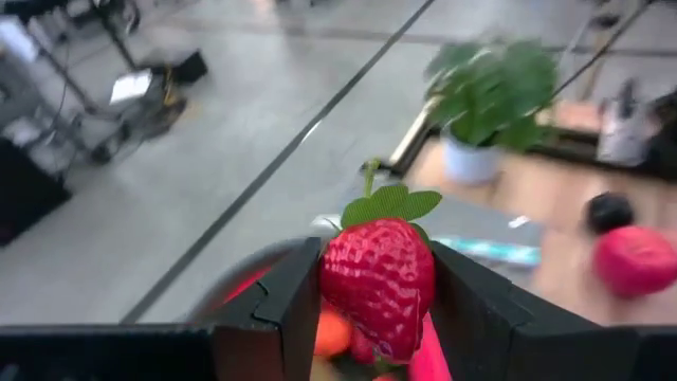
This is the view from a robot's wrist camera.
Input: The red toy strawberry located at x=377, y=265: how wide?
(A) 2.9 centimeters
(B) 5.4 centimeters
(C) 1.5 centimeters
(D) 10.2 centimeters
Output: A
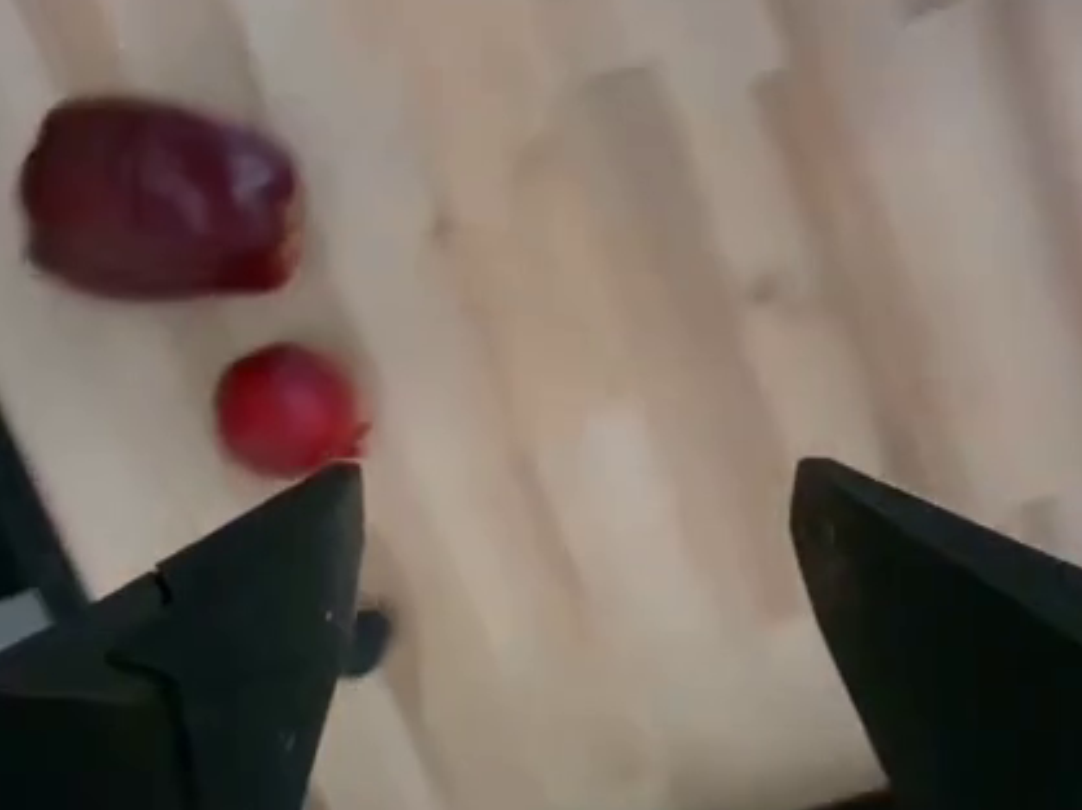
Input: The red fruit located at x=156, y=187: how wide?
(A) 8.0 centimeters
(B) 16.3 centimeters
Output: A
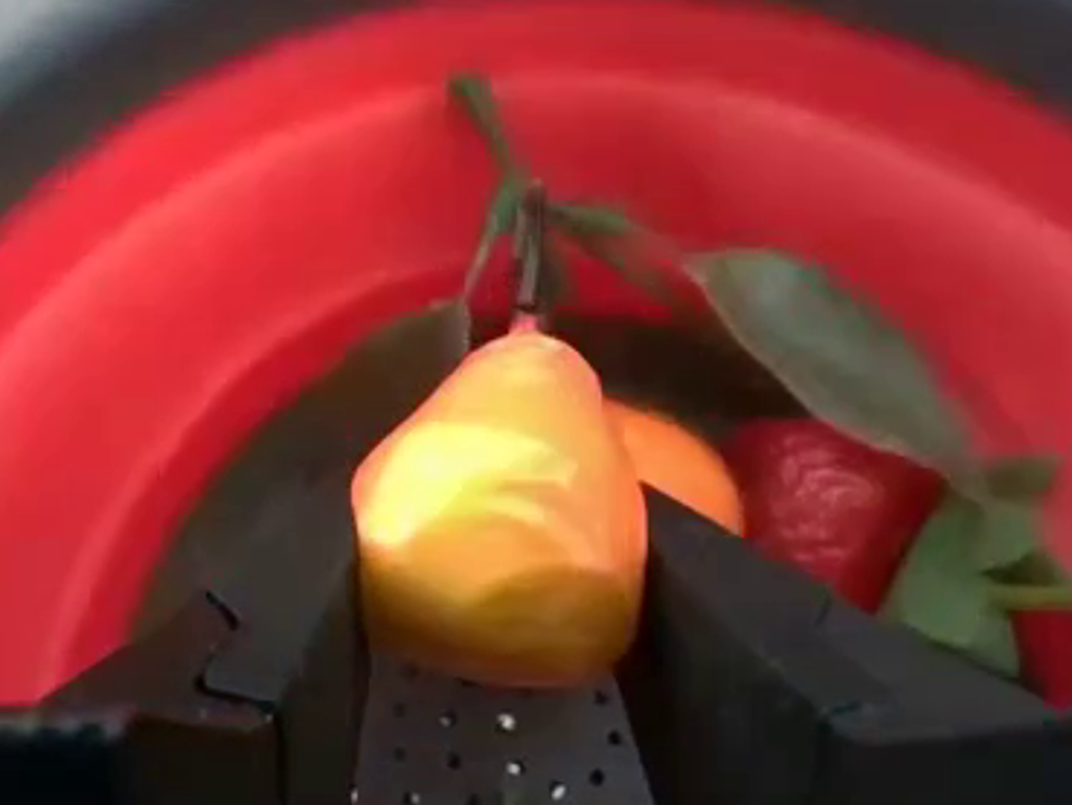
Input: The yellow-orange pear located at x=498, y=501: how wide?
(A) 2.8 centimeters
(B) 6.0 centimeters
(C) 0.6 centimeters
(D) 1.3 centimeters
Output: A
